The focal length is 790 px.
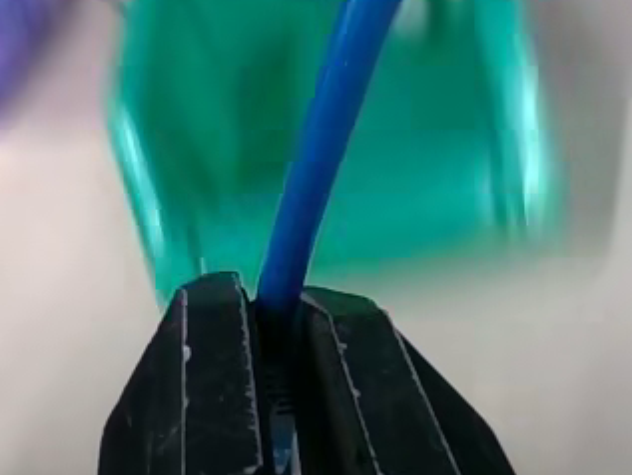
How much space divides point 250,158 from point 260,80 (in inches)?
1.60

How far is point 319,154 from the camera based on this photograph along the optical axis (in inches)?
3.22

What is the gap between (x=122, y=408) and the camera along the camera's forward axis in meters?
0.074

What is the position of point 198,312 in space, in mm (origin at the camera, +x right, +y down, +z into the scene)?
(-13, 8, 84)

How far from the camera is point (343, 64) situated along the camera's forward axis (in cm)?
7.9

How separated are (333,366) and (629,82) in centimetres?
21.9

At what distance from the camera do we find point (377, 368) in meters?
0.080

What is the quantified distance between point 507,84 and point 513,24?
0.68 inches

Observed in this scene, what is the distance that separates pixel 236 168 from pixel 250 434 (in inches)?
9.47

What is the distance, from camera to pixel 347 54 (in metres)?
0.079

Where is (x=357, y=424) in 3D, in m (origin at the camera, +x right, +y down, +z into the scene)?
(0.004, 0.017, 0.072)

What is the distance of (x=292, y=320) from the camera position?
0.096 metres

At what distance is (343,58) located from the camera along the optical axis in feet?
0.260

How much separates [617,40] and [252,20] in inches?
5.20

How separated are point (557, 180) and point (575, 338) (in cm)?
4.3

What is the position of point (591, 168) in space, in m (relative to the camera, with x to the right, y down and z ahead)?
(0.081, -0.020, 0.250)

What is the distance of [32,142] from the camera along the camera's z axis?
373 millimetres

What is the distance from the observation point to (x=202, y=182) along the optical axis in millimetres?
272
